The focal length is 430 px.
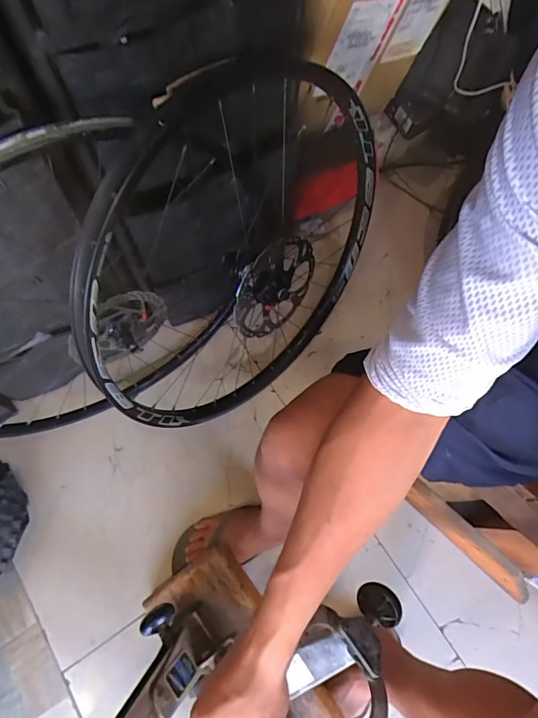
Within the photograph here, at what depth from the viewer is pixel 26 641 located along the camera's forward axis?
78.0 cm

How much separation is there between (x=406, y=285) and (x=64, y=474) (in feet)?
2.849

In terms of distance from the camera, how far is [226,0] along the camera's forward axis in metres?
0.445

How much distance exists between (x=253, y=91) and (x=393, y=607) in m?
0.655

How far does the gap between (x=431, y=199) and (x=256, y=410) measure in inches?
27.26

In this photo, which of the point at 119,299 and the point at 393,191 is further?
the point at 393,191

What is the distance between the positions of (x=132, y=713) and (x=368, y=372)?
1.707 ft

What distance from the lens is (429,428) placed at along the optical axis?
0.349m

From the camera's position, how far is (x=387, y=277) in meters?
1.051

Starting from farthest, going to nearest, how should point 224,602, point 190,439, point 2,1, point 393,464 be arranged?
point 190,439 → point 224,602 → point 2,1 → point 393,464

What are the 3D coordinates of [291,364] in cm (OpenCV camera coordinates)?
(5.0, 1.2, 95.4)

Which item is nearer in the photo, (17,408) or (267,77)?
(267,77)

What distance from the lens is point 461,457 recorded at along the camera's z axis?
420mm

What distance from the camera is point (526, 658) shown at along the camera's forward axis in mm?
782

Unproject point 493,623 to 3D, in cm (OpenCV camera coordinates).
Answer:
(41.8, 49.0, 80.5)

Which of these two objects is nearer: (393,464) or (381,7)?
(393,464)

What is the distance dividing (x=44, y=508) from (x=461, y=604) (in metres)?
0.816

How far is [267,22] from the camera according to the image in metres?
0.513

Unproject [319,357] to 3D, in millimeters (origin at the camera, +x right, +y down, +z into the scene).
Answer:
(114, -4, 975)

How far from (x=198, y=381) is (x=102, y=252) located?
1.725 ft

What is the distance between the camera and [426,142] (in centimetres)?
111.4

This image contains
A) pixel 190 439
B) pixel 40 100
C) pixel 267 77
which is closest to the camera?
pixel 40 100

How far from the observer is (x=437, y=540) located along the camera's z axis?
846mm
